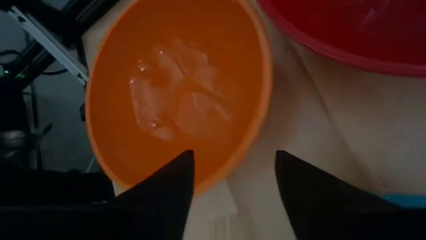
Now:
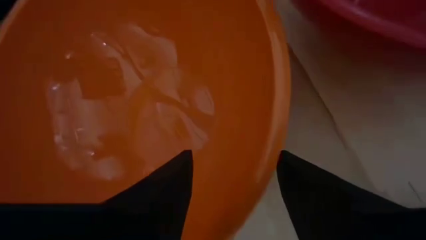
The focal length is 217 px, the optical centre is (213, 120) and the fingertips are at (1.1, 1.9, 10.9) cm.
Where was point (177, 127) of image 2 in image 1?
[205, 108]
